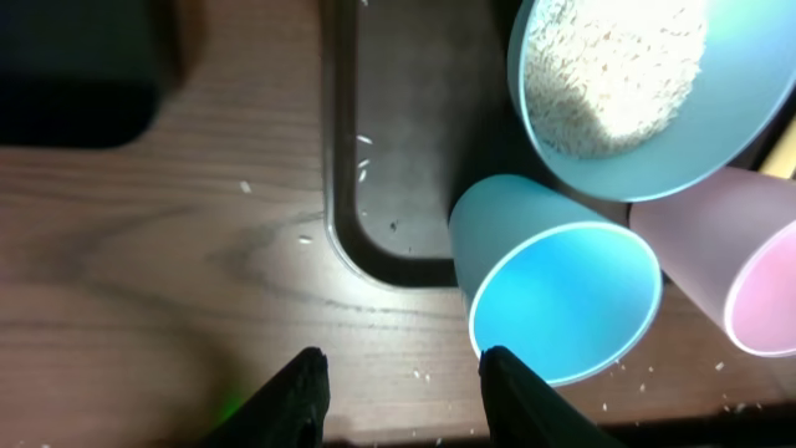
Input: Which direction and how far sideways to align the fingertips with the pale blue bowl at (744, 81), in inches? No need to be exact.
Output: For the pale blue bowl at (744, 81): 6 in to the right.
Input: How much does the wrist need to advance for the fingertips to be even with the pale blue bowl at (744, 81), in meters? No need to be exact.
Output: It's 0.12 m.
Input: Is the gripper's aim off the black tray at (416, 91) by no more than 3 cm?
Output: no
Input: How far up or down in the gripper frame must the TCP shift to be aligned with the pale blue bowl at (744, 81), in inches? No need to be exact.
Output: The gripper's vertical error to the pale blue bowl at (744, 81), expressed in its own frame, is 2 in up.
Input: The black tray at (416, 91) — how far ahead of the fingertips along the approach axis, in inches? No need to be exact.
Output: Roughly 5 in ahead of the tips.
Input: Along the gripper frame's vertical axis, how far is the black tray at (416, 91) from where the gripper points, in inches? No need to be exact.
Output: For the arm to point straight at the black tray at (416, 91), its up/down shift in the gripper's frame is 2 in up.
